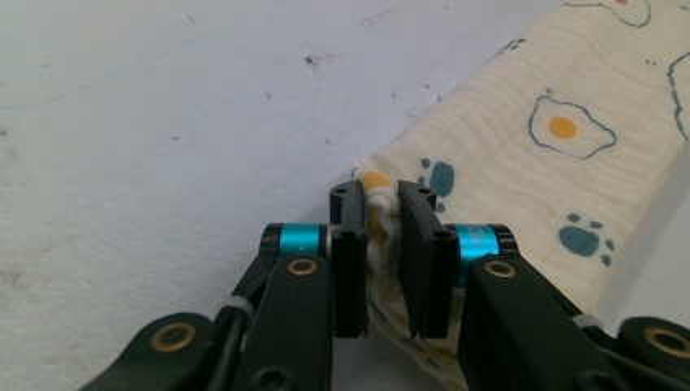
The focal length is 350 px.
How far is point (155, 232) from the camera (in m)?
0.110
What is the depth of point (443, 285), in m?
0.075
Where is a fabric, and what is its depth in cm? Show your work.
Location: (544, 150)
Endpoints: (469, 83), (616, 270)
Span in pixels = √((616 − 469)² + (270 − 83)²) = 238 px
Actual span ≈ 8.3 cm
Distance = focal length × actual span ÷ span in pixels = 350 × 8.3 ÷ 238 = 12.2 cm
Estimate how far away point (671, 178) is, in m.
0.143
